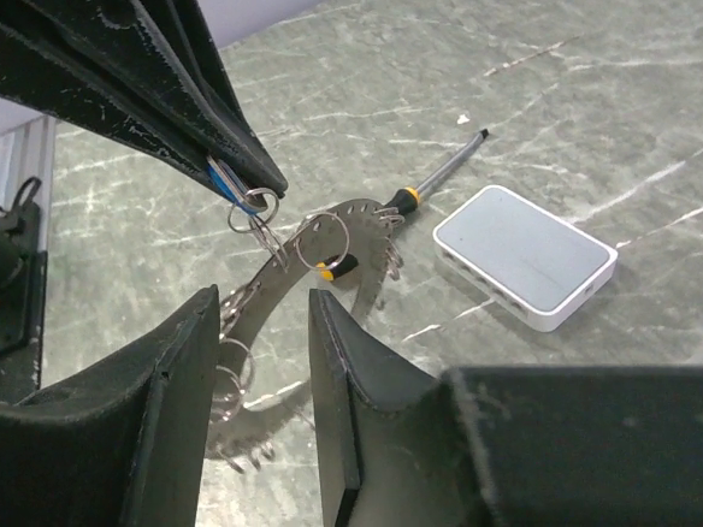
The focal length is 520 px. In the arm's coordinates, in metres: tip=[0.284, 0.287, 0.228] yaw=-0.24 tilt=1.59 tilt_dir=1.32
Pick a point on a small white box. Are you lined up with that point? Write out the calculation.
Small white box: at (532, 261)
Spot straight below the gripper: (383, 502)
Gap right in the image: about 0.120 m
Gap up in the image: about 0.132 m
Image right, in the arm's axes = (cos(yaw), sin(yaw)) = (cos(-0.24), sin(-0.24)) = (0.971, -0.238)
Image up, in the arm's axes = (-sin(yaw), cos(yaw)) = (0.238, 0.971)
Move = gap right * image right + gap up * image up = 0.120 * (0.971, -0.238) + 0.132 * (0.238, 0.971) = (0.148, 0.100) m
New position = tip + move = (0.284, 0.287) + (0.148, 0.100) = (0.432, 0.387) m
Distance to move = sqrt(0.148^2 + 0.100^2) = 0.179 m
Lined up (within 0.02 m)? 0.179 >= 0.02, so no
